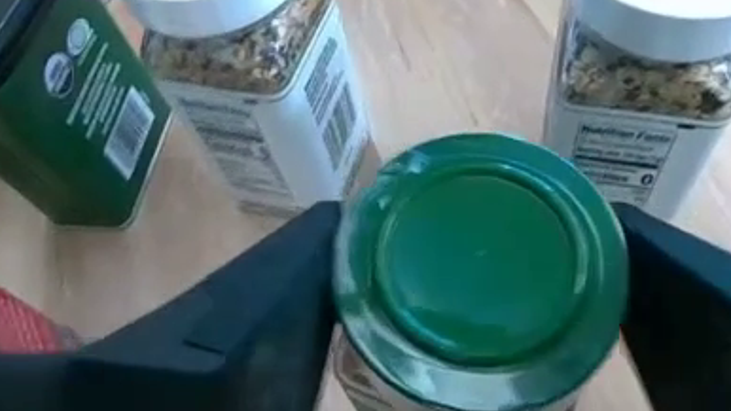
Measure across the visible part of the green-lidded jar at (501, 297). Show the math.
Physical size ~ 4.0 cm
Endpoints: (336, 297), (625, 297)
Size in pixels = 625 - 336 = 289 px
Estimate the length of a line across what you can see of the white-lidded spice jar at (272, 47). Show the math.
Physical size ~ 5.2 cm
Endpoints: (160, 84), (340, 25)
Size in pixels = sqrt((340 - 160)**2 + (84 - 25)**2) = 189 px
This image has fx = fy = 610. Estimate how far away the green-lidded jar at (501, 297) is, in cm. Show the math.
Depth = focal length * physical size / size in pixels = 610 * 4.0 / 289 = 8.4 cm
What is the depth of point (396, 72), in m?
0.258
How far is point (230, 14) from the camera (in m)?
0.139
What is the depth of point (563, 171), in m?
0.091
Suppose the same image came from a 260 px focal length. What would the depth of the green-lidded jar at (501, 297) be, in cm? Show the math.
Depth = focal length * physical size / size in pixels = 260 * 4.0 / 289 = 3.6 cm
